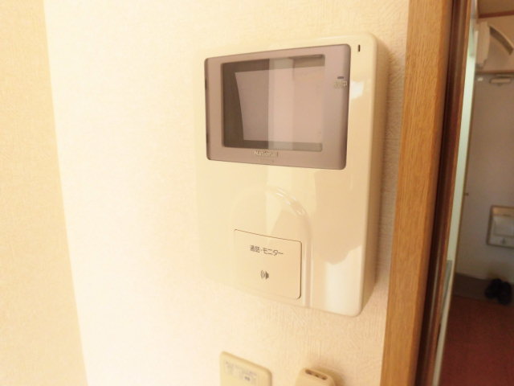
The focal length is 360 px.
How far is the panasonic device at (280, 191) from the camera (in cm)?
30.3
